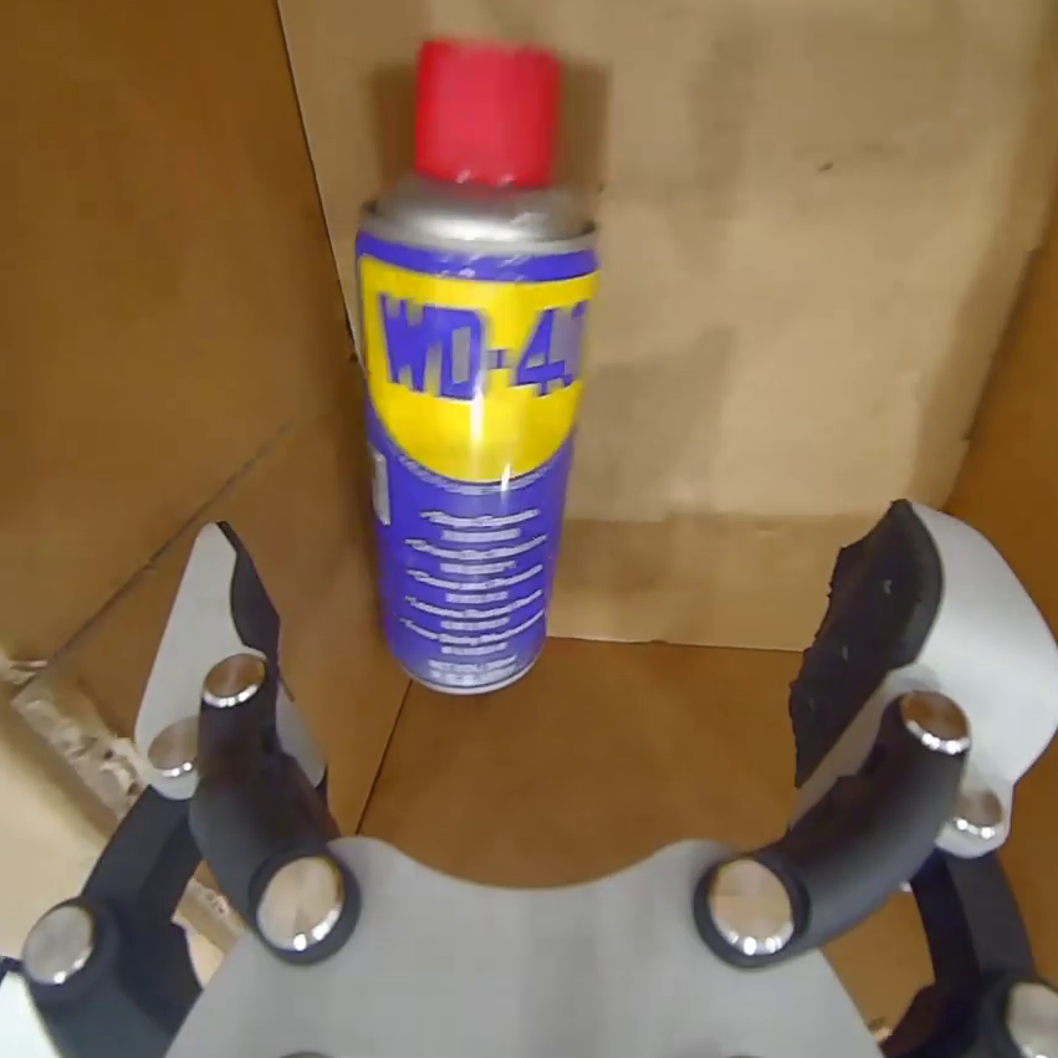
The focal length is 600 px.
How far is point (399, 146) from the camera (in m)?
0.175
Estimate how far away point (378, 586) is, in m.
0.225
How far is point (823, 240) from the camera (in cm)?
17.5
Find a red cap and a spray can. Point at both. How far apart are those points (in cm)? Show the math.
Red cap: pixel (483, 101), depth ≈ 12.2 cm
Spray can: pixel (471, 260), depth ≈ 12.7 cm
Difference in the image plane ≈ 3.2 cm
Depth difference = 12.7 − 12.2 = 0.5 cm
Total distance = √(difference in the image plane² + depth difference²) = √(3.2² + 0.5²) = 3.2 cm
